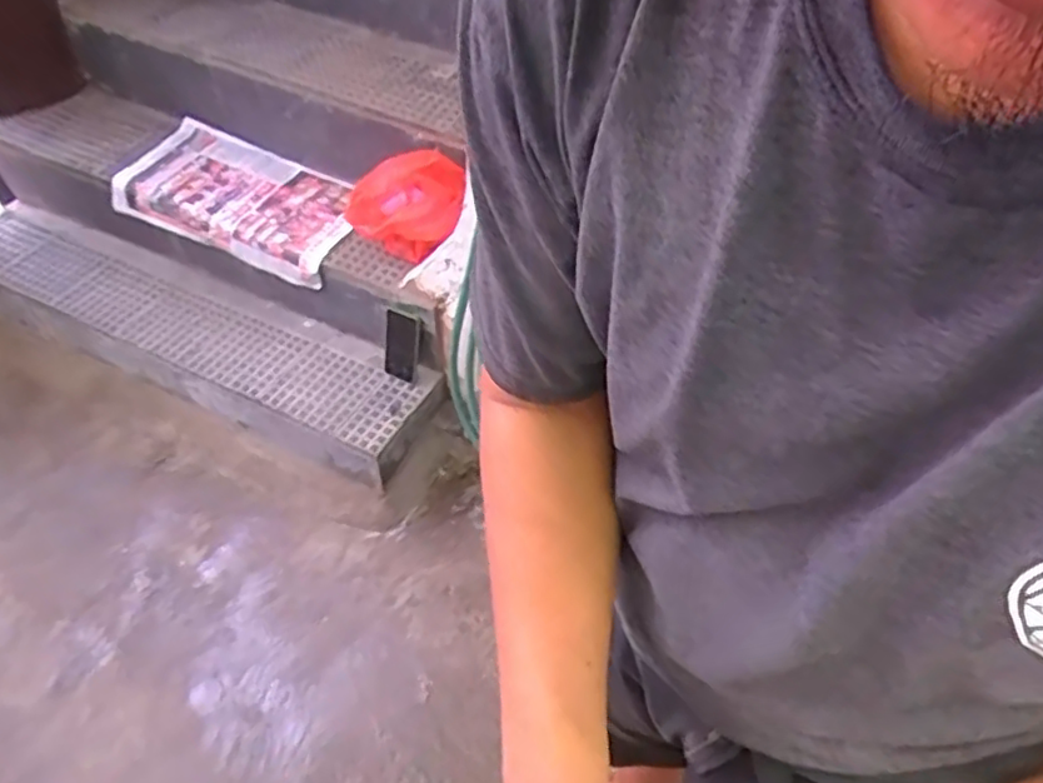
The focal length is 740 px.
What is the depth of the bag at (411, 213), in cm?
144.3
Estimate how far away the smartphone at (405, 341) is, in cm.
155.4
